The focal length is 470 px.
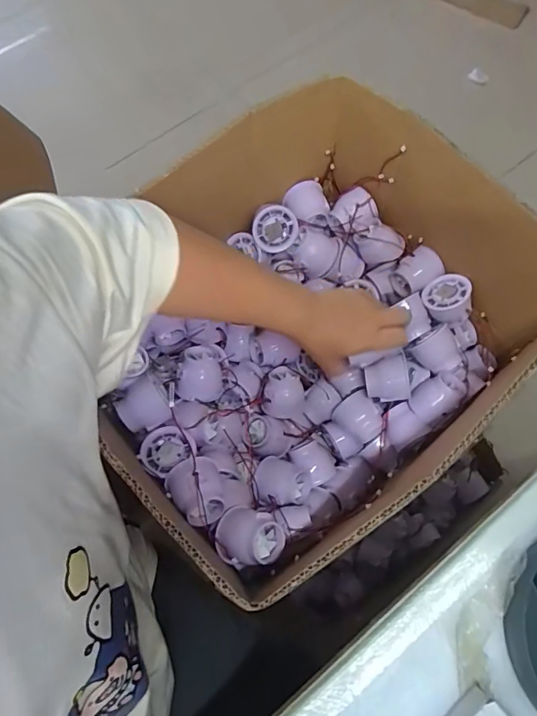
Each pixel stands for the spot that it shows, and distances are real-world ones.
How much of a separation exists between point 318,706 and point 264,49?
1.953 m

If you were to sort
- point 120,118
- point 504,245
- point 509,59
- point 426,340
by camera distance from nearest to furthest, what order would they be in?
1. point 504,245
2. point 426,340
3. point 509,59
4. point 120,118

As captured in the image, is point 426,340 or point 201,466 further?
point 426,340

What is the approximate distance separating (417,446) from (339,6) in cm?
171.6

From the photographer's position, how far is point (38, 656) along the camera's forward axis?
0.889 feet

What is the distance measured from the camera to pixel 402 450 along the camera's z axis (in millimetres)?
566

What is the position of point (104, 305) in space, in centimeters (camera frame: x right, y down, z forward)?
(-12.1, -3.8, 35.3)

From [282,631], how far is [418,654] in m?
0.469

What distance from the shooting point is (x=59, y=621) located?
0.283 metres

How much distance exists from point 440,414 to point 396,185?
286mm

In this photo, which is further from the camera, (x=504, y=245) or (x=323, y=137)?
(x=323, y=137)

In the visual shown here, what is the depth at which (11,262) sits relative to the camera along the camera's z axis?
288mm

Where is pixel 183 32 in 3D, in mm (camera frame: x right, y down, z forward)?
(-295, -1136, 1719)

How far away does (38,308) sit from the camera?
0.967ft

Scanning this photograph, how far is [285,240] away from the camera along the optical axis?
0.619 metres

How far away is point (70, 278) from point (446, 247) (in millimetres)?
450

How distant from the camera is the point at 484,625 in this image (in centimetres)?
34.4

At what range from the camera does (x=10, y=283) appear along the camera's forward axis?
28.0 centimetres

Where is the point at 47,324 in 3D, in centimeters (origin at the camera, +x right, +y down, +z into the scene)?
(-13.9, -2.0, 30.0)

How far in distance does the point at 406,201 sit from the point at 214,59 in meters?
1.491

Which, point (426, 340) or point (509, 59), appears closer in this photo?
point (426, 340)

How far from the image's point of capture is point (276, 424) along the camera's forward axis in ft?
1.959

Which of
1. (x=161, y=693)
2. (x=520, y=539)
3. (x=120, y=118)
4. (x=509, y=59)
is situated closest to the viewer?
(x=520, y=539)
